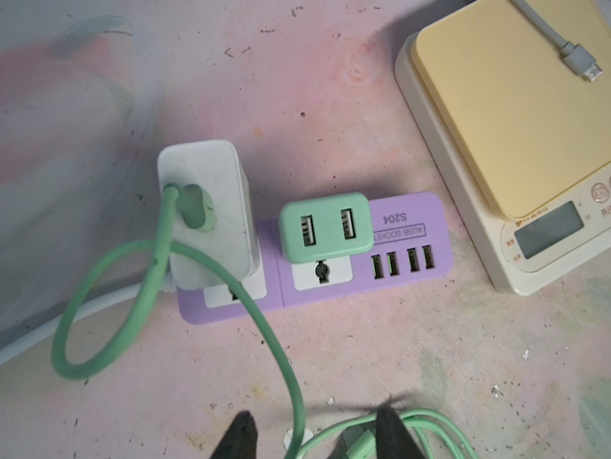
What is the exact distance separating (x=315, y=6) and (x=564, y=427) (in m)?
0.318

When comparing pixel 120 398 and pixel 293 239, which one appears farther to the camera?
pixel 120 398

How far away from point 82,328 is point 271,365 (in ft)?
0.378

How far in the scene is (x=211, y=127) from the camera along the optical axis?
0.724ft

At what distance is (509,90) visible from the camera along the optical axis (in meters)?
0.201

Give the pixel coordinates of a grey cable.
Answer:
(575,60)

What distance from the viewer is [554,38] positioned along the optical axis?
7.87 inches

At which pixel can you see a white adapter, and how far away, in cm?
(231, 178), 13.3 cm

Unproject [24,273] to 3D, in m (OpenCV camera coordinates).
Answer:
(-0.168, 0.024, 0.207)

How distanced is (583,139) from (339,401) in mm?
216

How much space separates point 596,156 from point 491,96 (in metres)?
0.075

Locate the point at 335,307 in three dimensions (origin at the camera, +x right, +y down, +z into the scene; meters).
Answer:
(0.019, 0.047, 0.219)

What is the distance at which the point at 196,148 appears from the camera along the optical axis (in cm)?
13.2

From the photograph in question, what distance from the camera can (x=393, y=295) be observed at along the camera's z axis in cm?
22.1

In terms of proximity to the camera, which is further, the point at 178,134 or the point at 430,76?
the point at 178,134

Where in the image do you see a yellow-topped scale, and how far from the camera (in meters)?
(532, 99), 0.201 meters

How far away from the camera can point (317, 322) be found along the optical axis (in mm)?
217

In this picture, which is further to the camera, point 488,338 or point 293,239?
point 488,338

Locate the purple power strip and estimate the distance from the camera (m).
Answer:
(409,234), 0.195 m

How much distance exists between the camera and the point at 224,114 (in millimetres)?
222

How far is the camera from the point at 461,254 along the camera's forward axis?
8.91 inches

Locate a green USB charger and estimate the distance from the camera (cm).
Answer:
[323, 233], 14.7 cm
